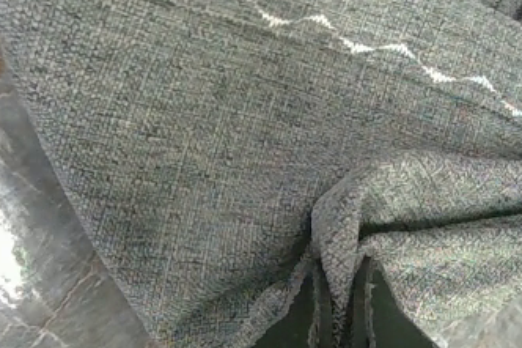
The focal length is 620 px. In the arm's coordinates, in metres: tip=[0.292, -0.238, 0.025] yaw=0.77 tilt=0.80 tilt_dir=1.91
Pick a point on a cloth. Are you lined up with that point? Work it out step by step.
Cloth: at (489, 55)
Going straight down, the gripper lands at: (327, 263)
Offset right in the picture ≈ 0.045 m
Offset up in the picture ≈ 0.052 m
Picture right, in the arm's axes = (cos(yaw), sin(yaw)) = (cos(0.77), sin(0.77)) = (0.718, 0.696)
Picture up, in the arm's axes = (-sin(yaw), cos(yaw)) = (-0.696, 0.718)
Move = offset right · picture right + offset up · picture up = 0.045 · (0.718, 0.696) + 0.052 · (-0.696, 0.718) = (-0.004, 0.069) m
Goal = tip + move = (0.292, -0.238) + (-0.004, 0.069) = (0.288, -0.169) m
Distance to move = √((-0.004)² + 0.069²) = 0.069 m
Lined up (within 0.02 m)? 0.069 ≥ 0.02, so no
